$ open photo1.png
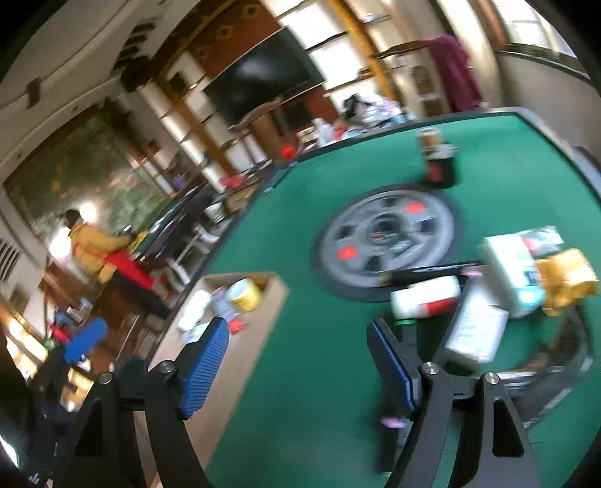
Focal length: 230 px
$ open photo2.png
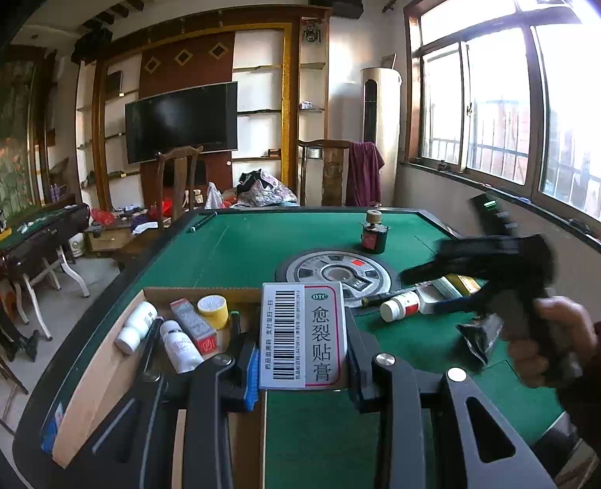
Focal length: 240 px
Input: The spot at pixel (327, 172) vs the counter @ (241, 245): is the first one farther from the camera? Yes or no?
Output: yes
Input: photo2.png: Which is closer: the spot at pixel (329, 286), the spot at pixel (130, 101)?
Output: the spot at pixel (329, 286)
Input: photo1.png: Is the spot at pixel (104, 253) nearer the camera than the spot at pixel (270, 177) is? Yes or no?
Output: no
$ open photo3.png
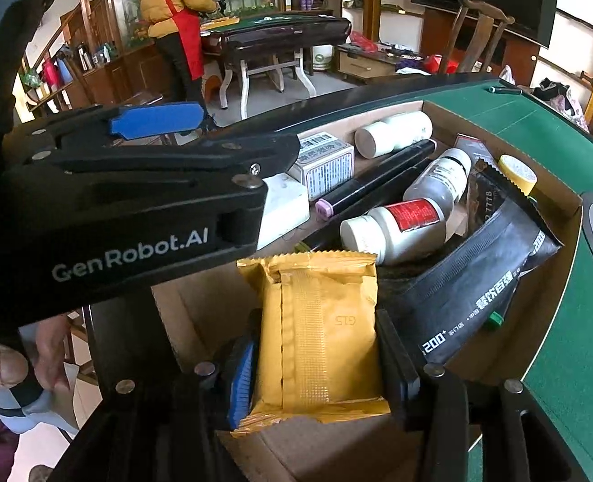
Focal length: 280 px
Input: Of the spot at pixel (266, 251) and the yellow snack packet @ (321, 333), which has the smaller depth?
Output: the yellow snack packet @ (321, 333)
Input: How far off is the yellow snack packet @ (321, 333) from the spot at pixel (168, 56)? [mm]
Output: about 1738 mm
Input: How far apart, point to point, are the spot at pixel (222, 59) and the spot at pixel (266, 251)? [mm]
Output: about 1539 mm
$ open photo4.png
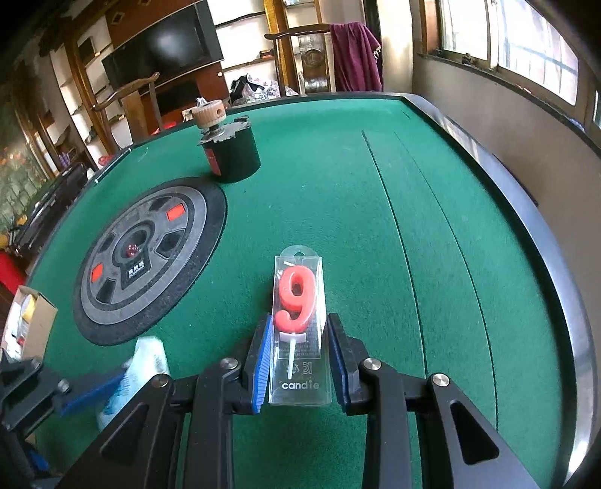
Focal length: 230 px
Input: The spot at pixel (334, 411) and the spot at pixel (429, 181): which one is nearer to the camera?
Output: the spot at pixel (334, 411)
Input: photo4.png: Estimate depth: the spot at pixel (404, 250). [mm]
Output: about 154 mm
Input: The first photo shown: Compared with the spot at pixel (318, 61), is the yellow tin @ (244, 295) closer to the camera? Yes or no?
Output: yes
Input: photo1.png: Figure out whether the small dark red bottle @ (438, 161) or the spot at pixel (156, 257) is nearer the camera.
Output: the small dark red bottle @ (438, 161)
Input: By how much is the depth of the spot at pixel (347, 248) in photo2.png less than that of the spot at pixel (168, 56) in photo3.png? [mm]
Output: 672 mm
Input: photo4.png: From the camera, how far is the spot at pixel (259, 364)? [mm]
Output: about 80 mm
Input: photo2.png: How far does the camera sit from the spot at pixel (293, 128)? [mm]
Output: about 2102 mm
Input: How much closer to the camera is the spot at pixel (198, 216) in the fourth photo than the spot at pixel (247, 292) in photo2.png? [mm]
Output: 110 mm
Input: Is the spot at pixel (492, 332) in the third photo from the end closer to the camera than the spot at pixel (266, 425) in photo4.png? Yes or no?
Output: no
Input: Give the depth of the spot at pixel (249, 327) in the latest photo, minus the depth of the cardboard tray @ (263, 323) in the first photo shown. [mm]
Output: -146 mm
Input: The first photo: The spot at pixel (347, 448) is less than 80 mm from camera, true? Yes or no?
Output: no
